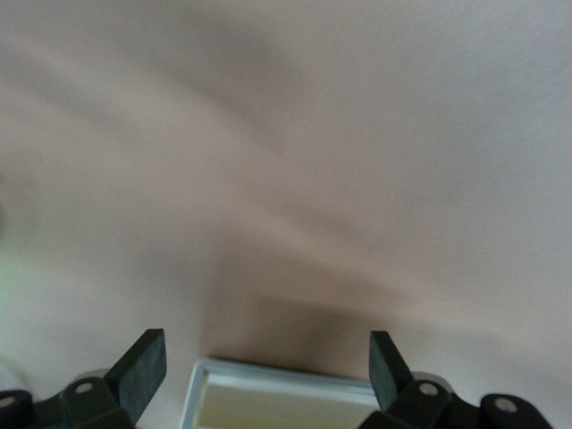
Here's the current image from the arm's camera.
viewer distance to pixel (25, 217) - 304 mm
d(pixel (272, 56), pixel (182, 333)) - 352 mm
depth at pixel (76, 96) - 222 mm
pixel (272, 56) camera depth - 197 mm
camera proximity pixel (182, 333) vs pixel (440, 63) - Pixel (440, 63)
